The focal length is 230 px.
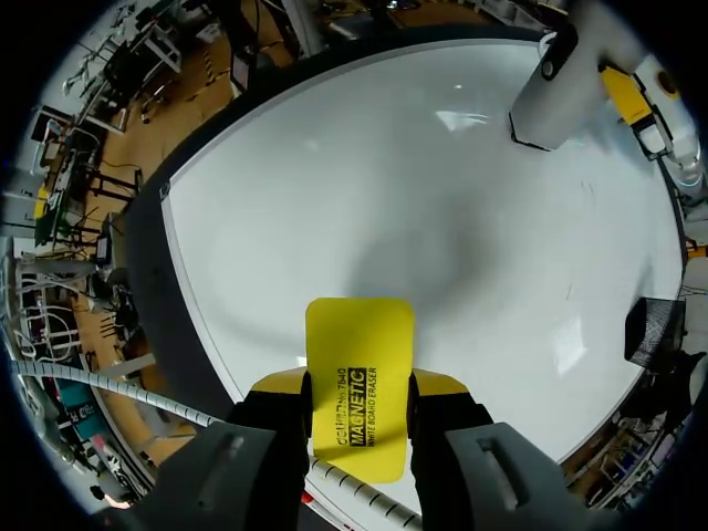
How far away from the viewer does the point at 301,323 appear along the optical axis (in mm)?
181

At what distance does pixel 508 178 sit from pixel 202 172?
0.995 ft

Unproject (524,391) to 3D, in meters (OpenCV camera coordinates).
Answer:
(0.158, 0.115, 0.159)

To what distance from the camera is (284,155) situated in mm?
184

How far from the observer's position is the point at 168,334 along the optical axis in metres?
0.200

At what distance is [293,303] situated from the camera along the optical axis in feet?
0.597

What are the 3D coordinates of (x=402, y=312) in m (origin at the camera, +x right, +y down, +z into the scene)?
(0.018, 0.018, 0.097)

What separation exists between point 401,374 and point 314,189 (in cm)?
15.2

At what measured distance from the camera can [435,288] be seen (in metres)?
0.171

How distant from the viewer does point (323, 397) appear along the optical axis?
9.0 centimetres

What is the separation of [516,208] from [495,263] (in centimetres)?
5.5

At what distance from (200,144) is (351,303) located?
268 millimetres

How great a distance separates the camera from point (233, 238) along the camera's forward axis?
0.188 m

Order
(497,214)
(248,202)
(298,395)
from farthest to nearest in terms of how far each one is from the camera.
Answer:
(248,202) → (497,214) → (298,395)

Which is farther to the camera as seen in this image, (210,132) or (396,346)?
(210,132)

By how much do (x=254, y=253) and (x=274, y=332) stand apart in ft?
0.227

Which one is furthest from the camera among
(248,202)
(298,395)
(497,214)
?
(248,202)

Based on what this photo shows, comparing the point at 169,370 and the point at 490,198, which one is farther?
the point at 169,370

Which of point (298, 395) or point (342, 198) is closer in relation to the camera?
point (298, 395)

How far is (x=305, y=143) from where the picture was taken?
182 millimetres

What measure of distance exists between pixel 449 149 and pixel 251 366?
0.857ft

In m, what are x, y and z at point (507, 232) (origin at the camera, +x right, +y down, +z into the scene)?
(0.123, -0.031, 0.164)

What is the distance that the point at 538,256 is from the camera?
16.1 cm
